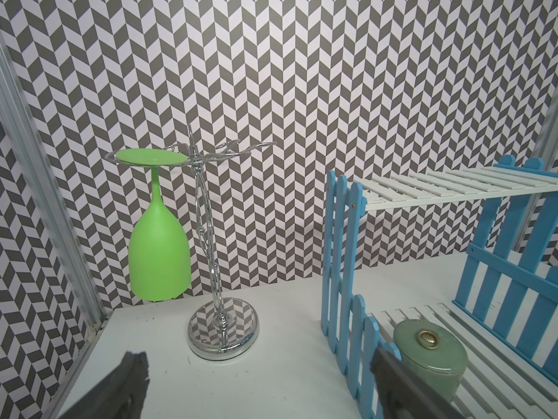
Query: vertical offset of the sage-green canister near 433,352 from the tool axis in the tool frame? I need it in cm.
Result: down: 18.5 cm
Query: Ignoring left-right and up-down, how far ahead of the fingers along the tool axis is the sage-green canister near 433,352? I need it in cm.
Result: 13.7 cm
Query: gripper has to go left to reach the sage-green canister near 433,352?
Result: no
